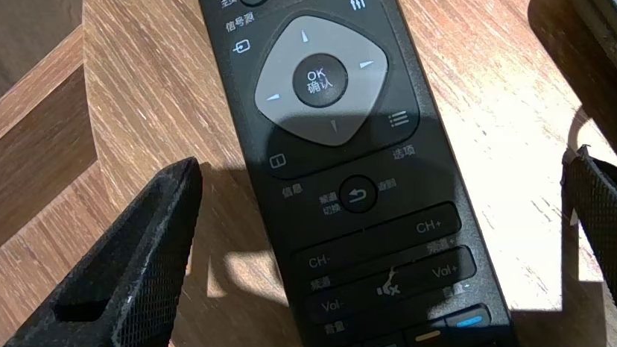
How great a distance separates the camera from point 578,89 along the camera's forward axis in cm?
11.7

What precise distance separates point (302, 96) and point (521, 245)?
0.066 metres

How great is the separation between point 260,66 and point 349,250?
5.0 cm

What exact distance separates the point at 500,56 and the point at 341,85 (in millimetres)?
42

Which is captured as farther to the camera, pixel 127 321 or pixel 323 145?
pixel 323 145

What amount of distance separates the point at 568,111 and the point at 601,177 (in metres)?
0.027

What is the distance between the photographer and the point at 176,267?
9.4 centimetres

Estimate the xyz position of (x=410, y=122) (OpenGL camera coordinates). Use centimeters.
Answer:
(2.4, 1.2, -11.3)

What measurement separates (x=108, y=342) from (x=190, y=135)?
7.4 cm

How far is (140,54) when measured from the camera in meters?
0.137

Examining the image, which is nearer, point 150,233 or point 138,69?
point 150,233

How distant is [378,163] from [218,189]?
0.149 feet

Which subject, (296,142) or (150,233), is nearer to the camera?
(150,233)

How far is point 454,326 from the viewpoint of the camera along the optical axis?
0.106 meters

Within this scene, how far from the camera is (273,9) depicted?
0.123 m

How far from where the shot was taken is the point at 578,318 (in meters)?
0.112

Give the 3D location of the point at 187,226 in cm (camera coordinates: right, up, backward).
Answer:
(-2.5, -1.1, -10.1)

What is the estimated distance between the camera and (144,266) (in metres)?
0.080

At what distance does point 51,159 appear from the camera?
0.736ft

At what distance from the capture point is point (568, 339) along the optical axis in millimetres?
112

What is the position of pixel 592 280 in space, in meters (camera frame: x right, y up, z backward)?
(0.070, -0.026, -0.113)
